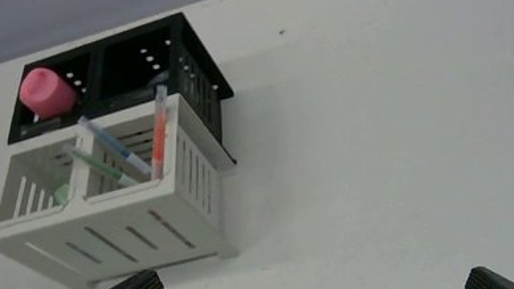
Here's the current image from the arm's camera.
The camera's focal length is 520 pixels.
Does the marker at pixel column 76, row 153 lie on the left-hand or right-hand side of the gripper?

Left

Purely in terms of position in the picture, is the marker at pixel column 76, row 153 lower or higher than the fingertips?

Higher

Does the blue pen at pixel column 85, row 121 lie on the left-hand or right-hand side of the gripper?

Left

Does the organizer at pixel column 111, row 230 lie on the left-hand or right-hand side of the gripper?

Left

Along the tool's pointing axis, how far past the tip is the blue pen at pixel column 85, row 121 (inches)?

10.8 in

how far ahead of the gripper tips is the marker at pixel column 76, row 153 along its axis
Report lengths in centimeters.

23.6 cm

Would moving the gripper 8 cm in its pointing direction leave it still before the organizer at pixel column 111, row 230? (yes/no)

Yes

